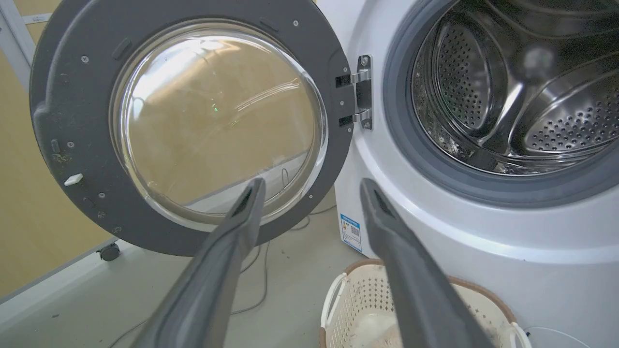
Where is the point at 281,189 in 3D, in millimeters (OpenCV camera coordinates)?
(-49, 30, 428)

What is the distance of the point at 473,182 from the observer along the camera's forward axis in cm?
39.1

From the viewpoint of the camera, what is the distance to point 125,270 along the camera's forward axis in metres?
0.793

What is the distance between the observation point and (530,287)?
14.03 inches

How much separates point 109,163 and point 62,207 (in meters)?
0.690

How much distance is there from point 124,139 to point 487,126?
2.729 ft

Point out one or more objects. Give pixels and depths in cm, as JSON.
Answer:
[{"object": "door", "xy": [72, 96], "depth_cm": 26.6}]

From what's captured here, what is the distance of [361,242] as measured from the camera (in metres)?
0.657

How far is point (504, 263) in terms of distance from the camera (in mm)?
375

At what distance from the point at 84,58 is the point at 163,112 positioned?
9.8cm

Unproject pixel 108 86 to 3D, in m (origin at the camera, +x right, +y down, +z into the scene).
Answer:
(-0.242, -0.105, 0.277)

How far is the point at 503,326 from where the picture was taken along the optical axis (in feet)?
1.237

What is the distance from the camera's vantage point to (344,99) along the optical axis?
0.431 meters

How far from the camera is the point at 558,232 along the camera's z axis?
31.5cm

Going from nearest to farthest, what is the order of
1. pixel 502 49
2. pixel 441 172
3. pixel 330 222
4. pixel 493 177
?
pixel 493 177 < pixel 441 172 < pixel 502 49 < pixel 330 222

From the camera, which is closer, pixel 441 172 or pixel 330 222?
pixel 441 172

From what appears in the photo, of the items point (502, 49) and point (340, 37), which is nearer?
point (340, 37)

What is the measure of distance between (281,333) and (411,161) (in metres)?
0.495
